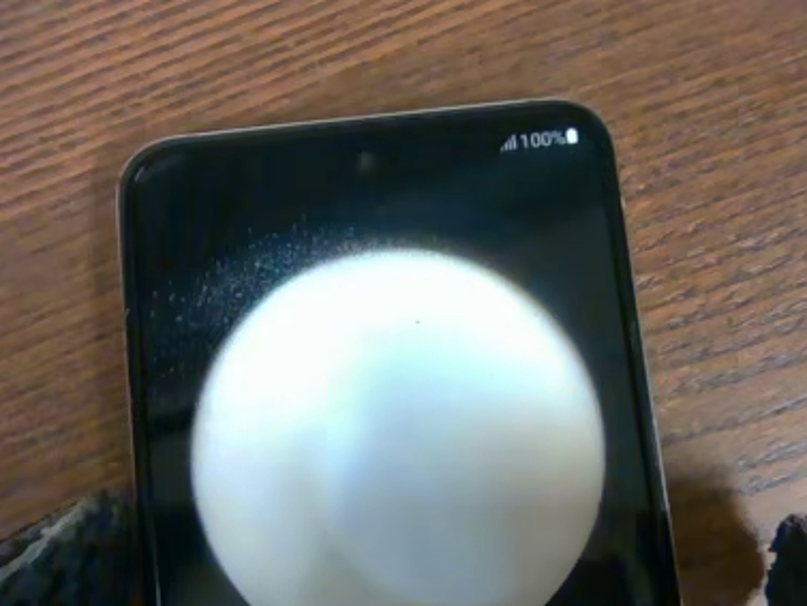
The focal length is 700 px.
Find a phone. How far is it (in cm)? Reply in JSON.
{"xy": [444, 210], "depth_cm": 10.2}
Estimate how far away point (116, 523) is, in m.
0.094
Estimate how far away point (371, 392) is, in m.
0.098
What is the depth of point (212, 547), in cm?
9.4
